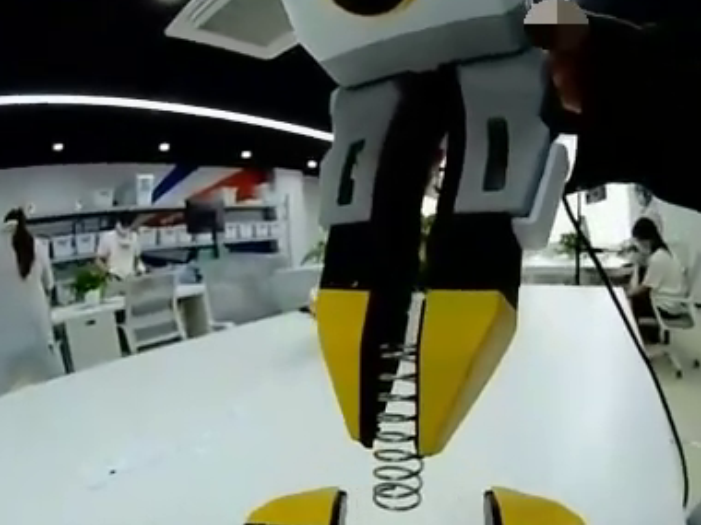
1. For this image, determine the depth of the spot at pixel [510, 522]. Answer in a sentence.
The spot at pixel [510, 522] lies at roughly 7.4 cm from the camera.
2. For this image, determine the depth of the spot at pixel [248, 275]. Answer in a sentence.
The spot at pixel [248, 275] lies at roughly 237.5 cm from the camera.
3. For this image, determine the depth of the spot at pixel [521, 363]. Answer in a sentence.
The spot at pixel [521, 363] lies at roughly 66.2 cm from the camera.
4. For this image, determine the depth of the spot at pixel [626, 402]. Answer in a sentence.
The spot at pixel [626, 402] lies at roughly 42.7 cm from the camera.
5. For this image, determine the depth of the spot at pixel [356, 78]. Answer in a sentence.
The spot at pixel [356, 78] lies at roughly 13.9 cm from the camera.
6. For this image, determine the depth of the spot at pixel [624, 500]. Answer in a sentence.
The spot at pixel [624, 500] lies at roughly 23.7 cm from the camera.
